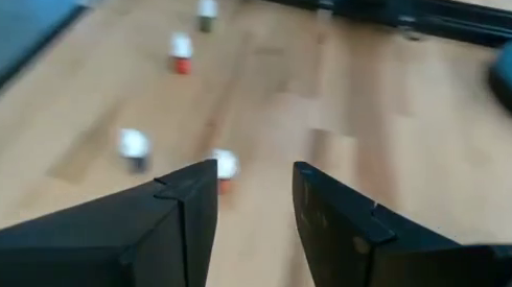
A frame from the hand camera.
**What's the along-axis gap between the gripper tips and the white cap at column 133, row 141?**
15.2 cm along the approach axis.

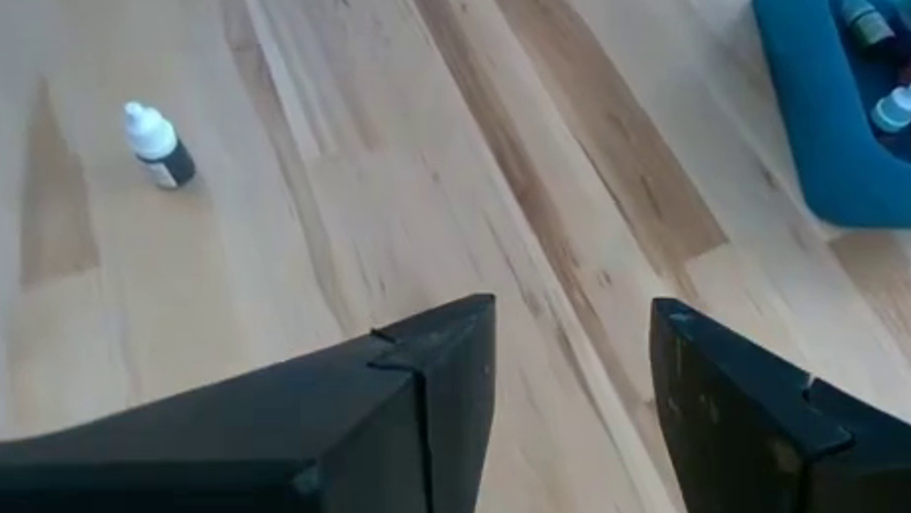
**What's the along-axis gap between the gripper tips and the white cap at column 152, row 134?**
16.9 cm along the approach axis.

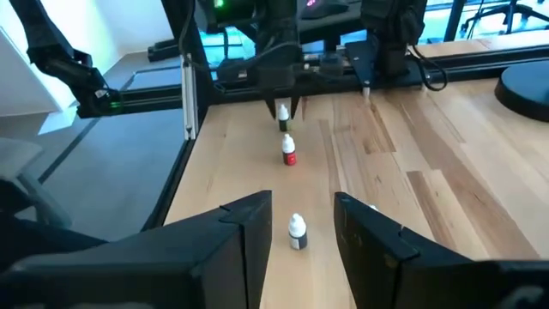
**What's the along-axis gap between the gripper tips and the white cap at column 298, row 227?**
14.3 cm along the approach axis.

